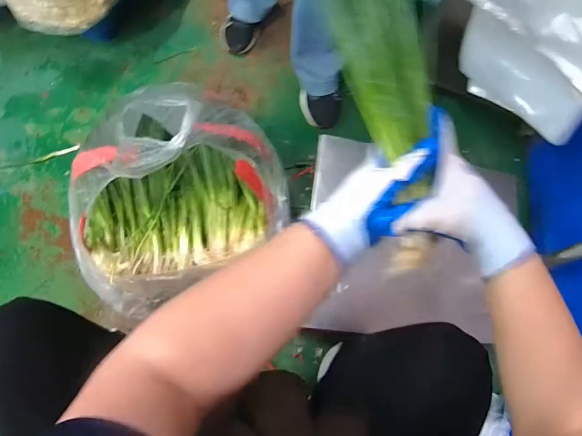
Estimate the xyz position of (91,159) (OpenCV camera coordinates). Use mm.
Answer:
(-403, -114, 746)

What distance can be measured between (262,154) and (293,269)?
0.47 m

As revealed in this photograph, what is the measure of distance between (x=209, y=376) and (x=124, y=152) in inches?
17.71

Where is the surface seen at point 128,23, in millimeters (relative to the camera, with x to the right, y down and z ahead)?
(-483, -582, 1045)

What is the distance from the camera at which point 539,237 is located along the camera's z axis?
115.1cm

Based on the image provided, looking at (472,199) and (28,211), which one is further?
(28,211)

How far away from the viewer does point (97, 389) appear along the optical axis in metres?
0.24

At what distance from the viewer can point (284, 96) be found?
107.6 centimetres

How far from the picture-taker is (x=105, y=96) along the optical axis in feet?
3.22

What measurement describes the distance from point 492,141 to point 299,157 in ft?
2.18

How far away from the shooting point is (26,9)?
2.657ft

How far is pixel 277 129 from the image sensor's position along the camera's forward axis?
106.2 centimetres

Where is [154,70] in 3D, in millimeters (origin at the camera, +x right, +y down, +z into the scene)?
(-372, -402, 1014)

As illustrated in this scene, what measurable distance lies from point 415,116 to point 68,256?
0.84 m

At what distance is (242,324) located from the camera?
0.30 meters

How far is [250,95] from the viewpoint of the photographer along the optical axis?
3.496 ft

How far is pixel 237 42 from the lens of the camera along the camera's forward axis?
106.3cm

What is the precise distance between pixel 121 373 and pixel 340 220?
0.751 feet

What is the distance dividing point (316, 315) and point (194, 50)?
77.3 cm
